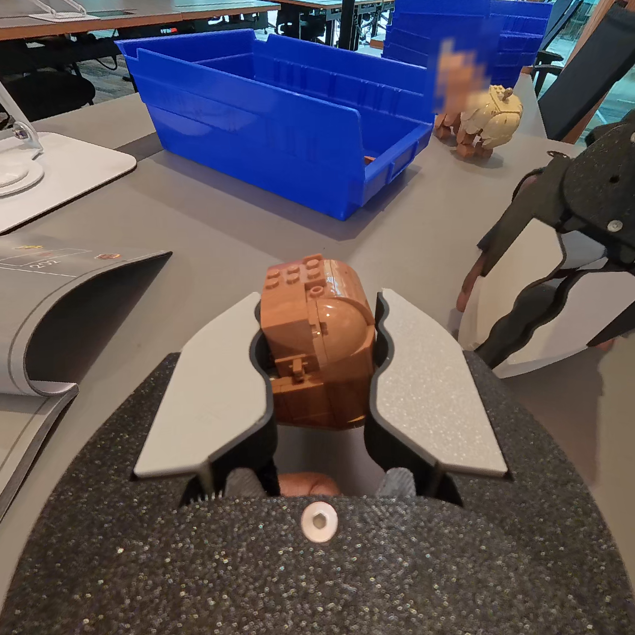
Input: Let me know the depth of the spot at (18, 65).
Output: 49.8 inches
Input: For the log: distance between the spot at (390, 398) and the spot at (535, 421)?
Output: 1.3 inches
Input: Estimate the distance from the camera to the spot at (390, 398).
Output: 3.0 inches
Input: How far is the spot at (420, 421) from the spot at (611, 308)?
Output: 6.3 inches
